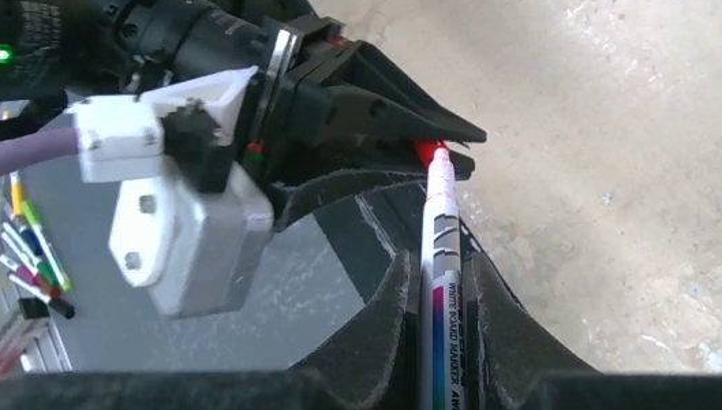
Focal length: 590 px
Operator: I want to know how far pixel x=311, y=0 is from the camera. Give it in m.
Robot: around 0.559 m
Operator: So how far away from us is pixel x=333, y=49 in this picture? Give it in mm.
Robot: around 268 mm
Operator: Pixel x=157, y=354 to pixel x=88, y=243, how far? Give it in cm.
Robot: around 17.0 cm
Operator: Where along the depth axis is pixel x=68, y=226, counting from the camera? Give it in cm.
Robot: around 76.0 cm
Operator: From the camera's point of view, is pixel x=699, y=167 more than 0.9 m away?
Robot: no
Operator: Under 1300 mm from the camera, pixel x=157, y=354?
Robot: yes
